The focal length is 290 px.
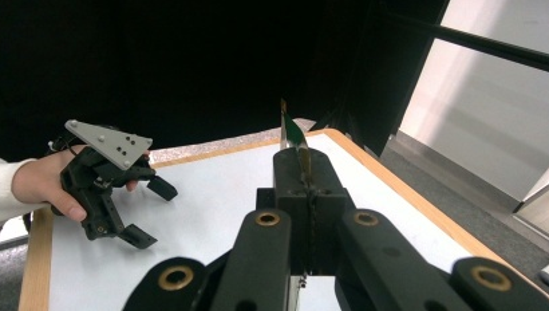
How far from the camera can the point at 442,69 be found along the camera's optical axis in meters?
1.595

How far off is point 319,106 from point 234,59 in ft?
1.916

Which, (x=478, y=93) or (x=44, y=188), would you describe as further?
(x=478, y=93)

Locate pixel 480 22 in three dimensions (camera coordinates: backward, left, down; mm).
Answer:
(-1406, -1001, -649)

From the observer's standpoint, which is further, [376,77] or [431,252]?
[376,77]

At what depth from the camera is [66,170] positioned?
314mm

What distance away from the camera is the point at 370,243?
62mm

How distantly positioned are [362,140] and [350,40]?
0.511 metres

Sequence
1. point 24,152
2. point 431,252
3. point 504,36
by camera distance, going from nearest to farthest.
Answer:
1. point 431,252
2. point 24,152
3. point 504,36

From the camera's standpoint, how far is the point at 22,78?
911 mm

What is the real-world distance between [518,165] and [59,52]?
6.382 feet

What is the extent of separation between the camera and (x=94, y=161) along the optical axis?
0.311 metres

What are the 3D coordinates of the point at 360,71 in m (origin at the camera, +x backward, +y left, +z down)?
(-1.464, -0.435, -0.422)

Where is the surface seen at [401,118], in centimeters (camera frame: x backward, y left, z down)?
(-189.1, -82.3, -24.0)

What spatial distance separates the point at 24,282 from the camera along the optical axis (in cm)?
32.6

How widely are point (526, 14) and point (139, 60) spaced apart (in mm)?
1614

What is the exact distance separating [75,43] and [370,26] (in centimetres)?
117.4

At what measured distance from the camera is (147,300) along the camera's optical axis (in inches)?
1.97

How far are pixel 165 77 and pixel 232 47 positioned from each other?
0.297 m

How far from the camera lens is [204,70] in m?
1.200

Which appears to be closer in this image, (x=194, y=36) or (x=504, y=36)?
(x=194, y=36)

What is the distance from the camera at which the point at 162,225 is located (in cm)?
39.7

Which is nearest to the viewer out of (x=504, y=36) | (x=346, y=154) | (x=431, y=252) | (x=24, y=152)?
(x=431, y=252)
